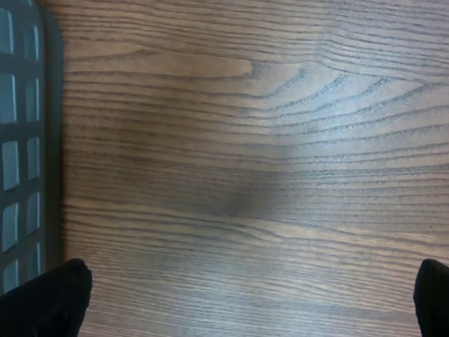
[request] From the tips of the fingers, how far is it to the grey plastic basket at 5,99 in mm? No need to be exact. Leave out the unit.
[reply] 158
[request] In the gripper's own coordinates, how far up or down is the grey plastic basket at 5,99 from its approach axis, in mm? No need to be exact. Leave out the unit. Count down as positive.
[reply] -36
